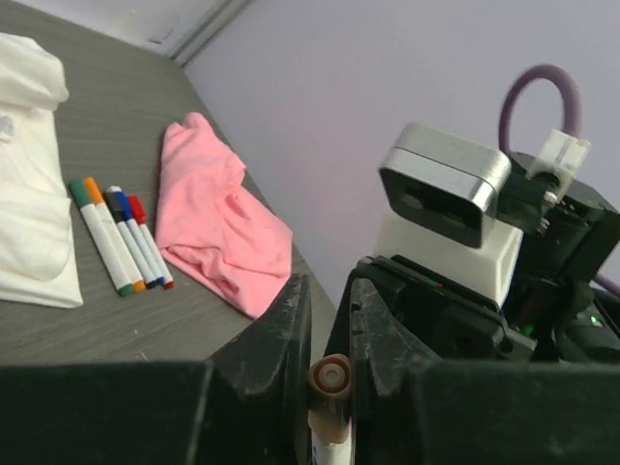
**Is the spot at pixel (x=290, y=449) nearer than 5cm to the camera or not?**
no

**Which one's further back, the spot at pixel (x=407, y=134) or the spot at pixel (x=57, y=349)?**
The spot at pixel (x=57, y=349) is the more distant one.

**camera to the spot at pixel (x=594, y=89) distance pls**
I'd estimate 60.7cm.

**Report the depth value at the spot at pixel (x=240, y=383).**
That's 7.2cm.

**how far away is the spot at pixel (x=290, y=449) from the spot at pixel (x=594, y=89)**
Estimated: 68.8cm.

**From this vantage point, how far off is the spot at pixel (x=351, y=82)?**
Somewhere near 73.3cm.

